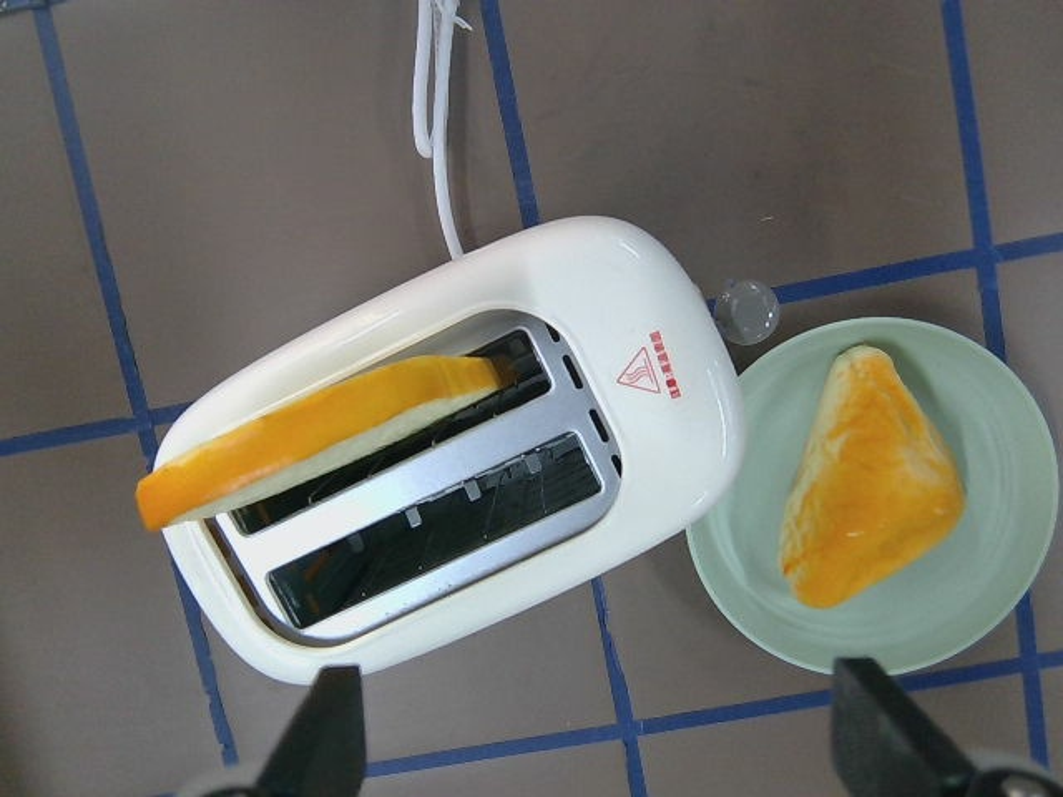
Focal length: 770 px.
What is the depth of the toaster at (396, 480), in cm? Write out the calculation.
Physical size ~ 21.7 cm
Endpoints: (188, 582), (715, 324)
Apparent size = sqrt((715 - 188)**2 + (582 - 324)**2) = 587 px
Distance = focal length * physical size / apparent size = 770 * 21.7 / 587 = 28.5 cm
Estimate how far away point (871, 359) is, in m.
0.40
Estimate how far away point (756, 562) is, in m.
0.44
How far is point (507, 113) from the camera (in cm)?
41.8
